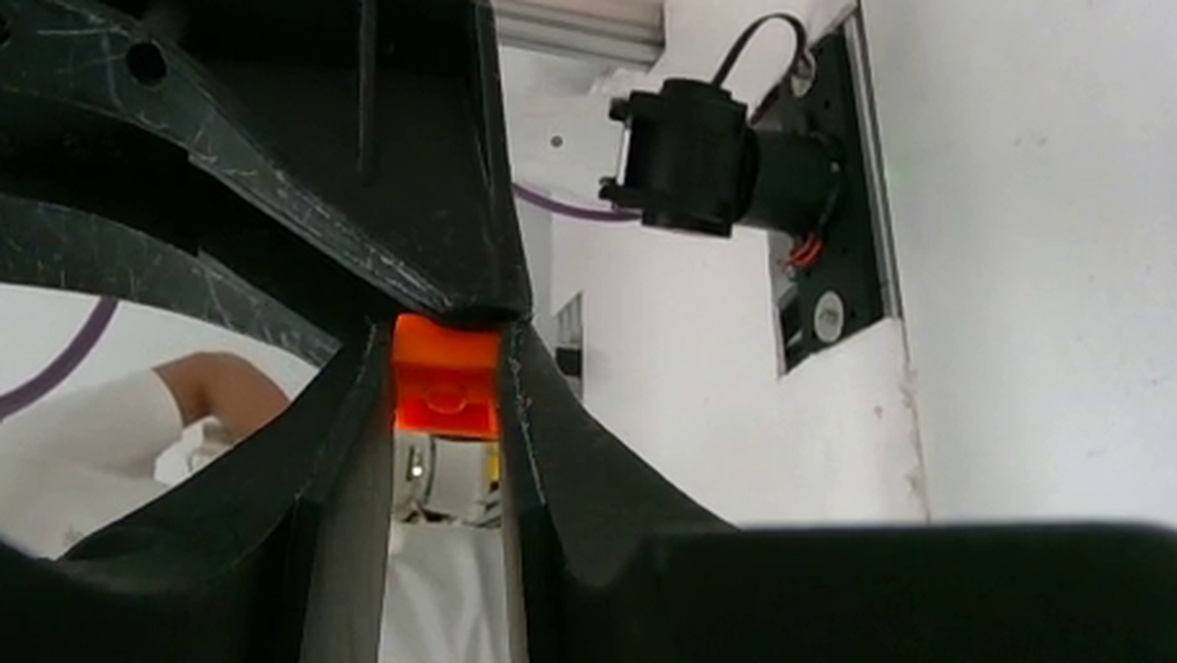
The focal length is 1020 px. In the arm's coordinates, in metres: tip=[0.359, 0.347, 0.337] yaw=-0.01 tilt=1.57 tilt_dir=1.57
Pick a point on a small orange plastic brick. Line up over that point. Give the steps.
Small orange plastic brick: at (443, 363)
Where the gripper would land: (450, 341)
Offset right in the image: about 0.000 m
Offset up in the image: about -0.004 m
Image right, in the arm's axes = (cos(yaw), sin(yaw)) = (cos(-0.01), sin(-0.01)) = (1.000, -0.010)
Image up, in the arm's axes = (-sin(yaw), cos(yaw)) = (0.010, 1.000)
Move = offset right * image right + offset up * image up = 0.000 * (1.000, -0.010) + (-0.004) * (0.010, 1.000) = (0.000, -0.004) m
Target = tip + move = (0.359, 0.347) + (0.000, -0.004) = (0.359, 0.343) m
Length of the move = sqrt(0.000^2 + (-0.004)^2) = 0.004 m
Lined up to begin with (within 0.02 m)? 0.004 < 0.02, so yes
